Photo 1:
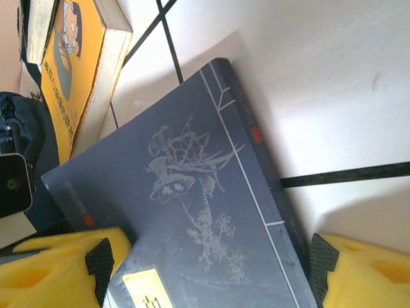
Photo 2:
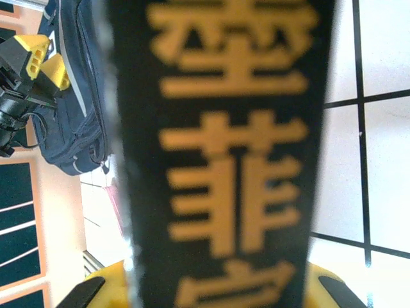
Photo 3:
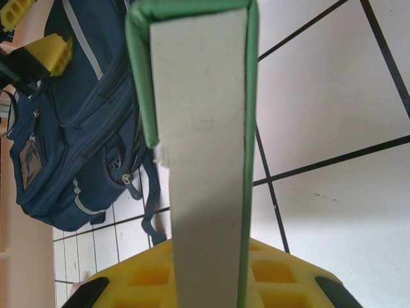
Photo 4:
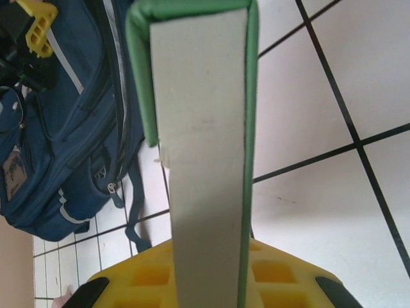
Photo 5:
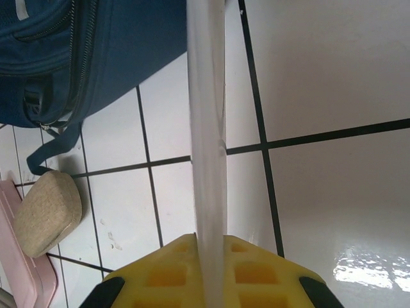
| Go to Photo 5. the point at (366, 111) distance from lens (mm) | 113 |
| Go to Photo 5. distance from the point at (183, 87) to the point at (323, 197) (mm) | 112 |
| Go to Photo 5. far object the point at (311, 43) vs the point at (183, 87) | point at (183, 87) |
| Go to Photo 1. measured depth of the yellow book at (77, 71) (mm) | 206 |
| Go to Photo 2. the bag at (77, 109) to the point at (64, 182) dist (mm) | 358 |
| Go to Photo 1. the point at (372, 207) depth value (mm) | 78 |
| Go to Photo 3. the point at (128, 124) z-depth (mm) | 313 |
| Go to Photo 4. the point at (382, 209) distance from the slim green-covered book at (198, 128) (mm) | 161 |
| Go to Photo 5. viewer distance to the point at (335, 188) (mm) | 123 |
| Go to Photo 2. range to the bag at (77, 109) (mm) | 448 |
